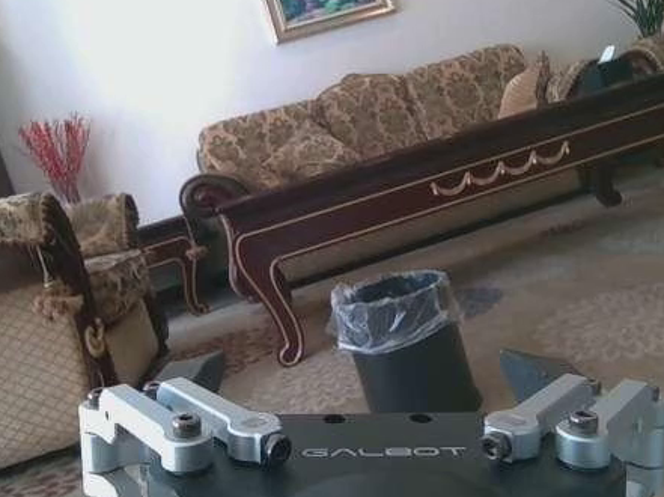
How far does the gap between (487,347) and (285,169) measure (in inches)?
78.63

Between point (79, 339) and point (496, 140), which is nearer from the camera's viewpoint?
point (79, 339)

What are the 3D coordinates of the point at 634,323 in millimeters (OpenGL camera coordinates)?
(662, -163, -1296)

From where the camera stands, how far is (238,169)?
2946mm

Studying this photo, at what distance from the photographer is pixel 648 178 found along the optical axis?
2.950 metres

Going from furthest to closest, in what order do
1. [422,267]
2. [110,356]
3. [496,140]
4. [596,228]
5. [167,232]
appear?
1. [167,232]
2. [422,267]
3. [596,228]
4. [496,140]
5. [110,356]

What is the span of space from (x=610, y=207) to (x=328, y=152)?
144.4cm

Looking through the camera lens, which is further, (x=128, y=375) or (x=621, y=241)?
(x=621, y=241)

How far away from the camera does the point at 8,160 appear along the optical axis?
3.517 meters

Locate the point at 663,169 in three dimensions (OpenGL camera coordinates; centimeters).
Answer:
(172.8, 41.3, -305.8)

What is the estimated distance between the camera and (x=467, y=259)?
2400 millimetres

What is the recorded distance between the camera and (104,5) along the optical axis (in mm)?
3505

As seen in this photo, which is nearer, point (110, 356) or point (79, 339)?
point (79, 339)

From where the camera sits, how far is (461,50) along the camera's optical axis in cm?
380.2

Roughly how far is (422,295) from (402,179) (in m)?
0.727

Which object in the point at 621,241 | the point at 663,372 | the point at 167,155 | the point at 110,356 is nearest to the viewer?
the point at 663,372

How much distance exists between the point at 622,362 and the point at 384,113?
8.396 feet

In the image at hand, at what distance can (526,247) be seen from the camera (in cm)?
229.5

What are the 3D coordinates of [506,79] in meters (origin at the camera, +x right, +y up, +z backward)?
(1.046, 1.016, -3.508)

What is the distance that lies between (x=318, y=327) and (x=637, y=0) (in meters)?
3.186

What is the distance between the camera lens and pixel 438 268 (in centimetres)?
238.6

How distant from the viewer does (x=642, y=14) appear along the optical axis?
3.667 meters

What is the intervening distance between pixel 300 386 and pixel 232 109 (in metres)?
2.494
